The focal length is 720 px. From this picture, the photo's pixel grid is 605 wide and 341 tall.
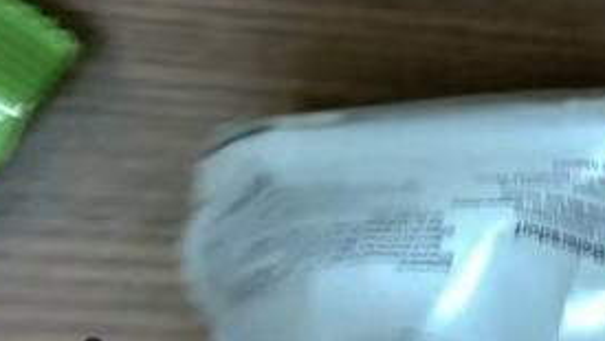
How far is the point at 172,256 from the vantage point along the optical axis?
0.141 m

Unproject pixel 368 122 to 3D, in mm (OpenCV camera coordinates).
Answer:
(10, -7, 102)

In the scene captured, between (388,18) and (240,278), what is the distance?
0.046m

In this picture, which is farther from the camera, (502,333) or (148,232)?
(148,232)

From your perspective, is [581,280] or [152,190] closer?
[581,280]

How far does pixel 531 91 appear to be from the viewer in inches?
4.53

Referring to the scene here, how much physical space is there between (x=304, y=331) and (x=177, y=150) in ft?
0.145

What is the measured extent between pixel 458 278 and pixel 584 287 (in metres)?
0.018

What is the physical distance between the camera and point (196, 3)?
0.118 m

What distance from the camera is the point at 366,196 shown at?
0.100 m

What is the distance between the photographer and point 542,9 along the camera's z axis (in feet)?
0.358

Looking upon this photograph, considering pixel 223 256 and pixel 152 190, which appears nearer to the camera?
pixel 223 256

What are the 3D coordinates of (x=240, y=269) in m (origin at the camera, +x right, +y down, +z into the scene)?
(-0.008, 0.014, 0.107)

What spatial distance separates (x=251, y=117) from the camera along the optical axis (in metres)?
0.126

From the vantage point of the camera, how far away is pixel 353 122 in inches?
4.07

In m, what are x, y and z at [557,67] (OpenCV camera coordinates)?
(0.042, -0.017, 0.113)

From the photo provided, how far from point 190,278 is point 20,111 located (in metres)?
0.045

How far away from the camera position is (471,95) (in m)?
0.117

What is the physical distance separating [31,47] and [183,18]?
0.072ft

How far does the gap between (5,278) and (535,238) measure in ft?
0.333

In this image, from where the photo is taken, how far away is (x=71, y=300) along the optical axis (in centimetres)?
14.9
